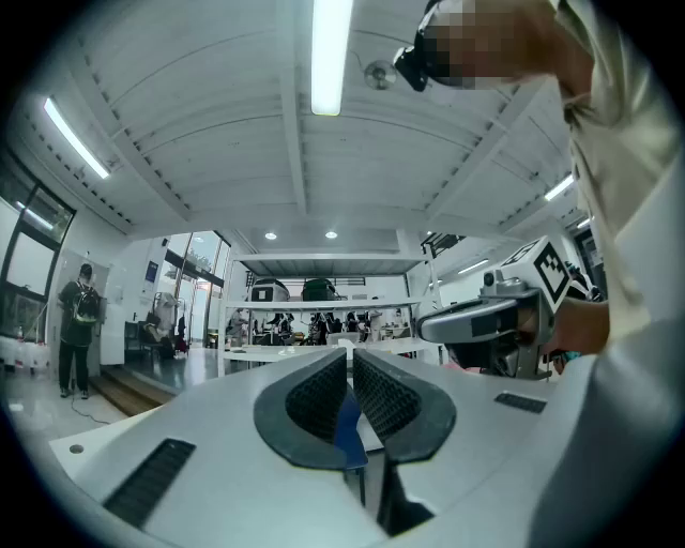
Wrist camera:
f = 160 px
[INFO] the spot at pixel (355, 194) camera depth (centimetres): 214.9
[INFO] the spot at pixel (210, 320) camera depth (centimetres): 488.3
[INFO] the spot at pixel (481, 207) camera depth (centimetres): 231.6
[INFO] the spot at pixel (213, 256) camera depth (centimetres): 534.0
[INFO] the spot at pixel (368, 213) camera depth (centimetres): 238.7
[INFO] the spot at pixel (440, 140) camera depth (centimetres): 131.7
